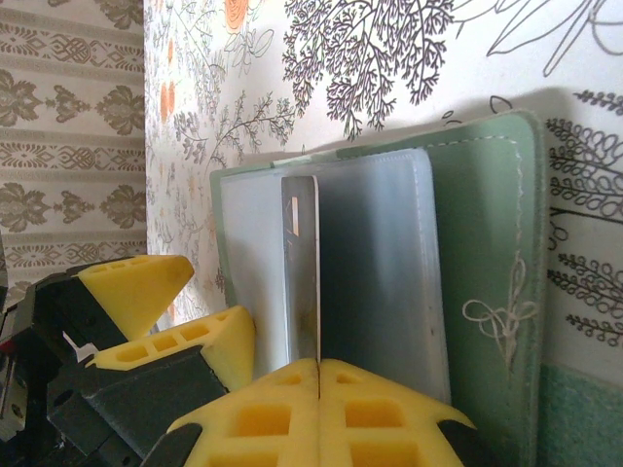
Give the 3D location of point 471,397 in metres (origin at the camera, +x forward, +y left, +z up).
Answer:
(0.073, -0.030, -0.032)

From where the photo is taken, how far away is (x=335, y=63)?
0.115 m

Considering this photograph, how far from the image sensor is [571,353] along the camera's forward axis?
2.41 inches

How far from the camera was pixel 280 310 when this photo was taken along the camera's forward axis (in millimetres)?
142

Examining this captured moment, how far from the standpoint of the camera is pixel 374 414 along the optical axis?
7.2 cm

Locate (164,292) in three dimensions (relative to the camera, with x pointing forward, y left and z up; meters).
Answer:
(0.243, 0.096, -0.038)

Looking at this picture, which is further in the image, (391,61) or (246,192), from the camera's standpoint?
(246,192)

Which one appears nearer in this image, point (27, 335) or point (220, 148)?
point (27, 335)

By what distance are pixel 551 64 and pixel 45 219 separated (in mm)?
628

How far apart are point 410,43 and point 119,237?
23.49 inches

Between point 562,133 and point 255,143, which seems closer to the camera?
point 562,133

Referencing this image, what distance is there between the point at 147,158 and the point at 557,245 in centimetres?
50.4

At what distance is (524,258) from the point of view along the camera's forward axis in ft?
0.199

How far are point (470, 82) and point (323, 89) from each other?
56 millimetres

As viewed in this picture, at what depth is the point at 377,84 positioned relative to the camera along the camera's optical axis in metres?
0.099

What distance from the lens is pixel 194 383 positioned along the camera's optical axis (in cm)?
12.8

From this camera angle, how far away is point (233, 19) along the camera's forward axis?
0.624 ft

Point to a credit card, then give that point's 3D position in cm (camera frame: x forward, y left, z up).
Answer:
(304, 272), at (10.1, 0.3, -1.0)
